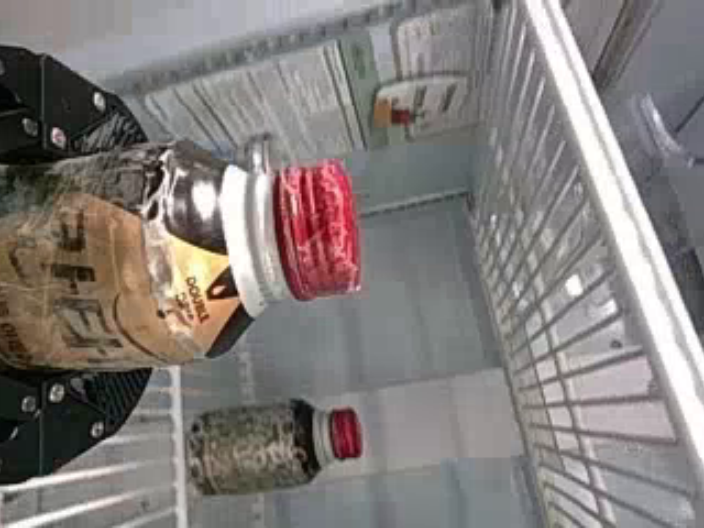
Distance (the spot at column 102, row 23, the spot at column 513, row 383) (mm): 446
lens-to-spot at column 311, row 419 distance (mm): 359
camera-to-spot at column 155, row 379 distance (mm): 344
